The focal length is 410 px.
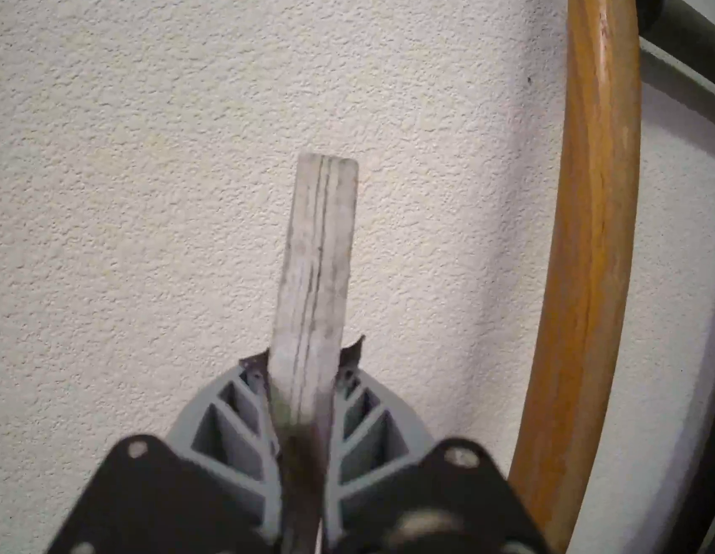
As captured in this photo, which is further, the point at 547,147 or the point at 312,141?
the point at 547,147

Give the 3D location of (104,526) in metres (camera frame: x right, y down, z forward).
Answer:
(-0.039, 0.040, 0.056)

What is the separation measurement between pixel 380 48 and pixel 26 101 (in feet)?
0.63

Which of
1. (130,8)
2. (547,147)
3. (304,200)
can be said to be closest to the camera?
(304,200)

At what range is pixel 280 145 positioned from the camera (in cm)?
20.7

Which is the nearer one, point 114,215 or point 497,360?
point 114,215

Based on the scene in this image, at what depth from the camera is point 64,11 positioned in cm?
17.1

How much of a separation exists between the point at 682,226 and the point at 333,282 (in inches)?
11.27

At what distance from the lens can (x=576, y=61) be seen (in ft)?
0.60

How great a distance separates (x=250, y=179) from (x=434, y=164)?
0.332 ft

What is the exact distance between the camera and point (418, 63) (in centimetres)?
22.0

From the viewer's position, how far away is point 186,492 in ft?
0.21

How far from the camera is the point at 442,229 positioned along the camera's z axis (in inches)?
9.17

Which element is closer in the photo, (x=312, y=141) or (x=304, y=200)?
(x=304, y=200)

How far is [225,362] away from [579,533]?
28.3 cm

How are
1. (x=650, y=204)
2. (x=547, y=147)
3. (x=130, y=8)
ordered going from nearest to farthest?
1. (x=130, y=8)
2. (x=547, y=147)
3. (x=650, y=204)

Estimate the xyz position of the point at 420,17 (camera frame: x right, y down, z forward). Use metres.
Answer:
(0.038, -0.144, 0.217)

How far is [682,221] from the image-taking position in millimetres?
276

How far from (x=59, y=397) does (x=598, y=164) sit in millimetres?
285

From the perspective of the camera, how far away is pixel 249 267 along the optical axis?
0.21m

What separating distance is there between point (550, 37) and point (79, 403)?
1.134 feet

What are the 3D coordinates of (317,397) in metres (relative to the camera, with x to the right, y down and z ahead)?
(-0.010, 0.033, 0.113)

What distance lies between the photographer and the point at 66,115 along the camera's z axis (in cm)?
17.8
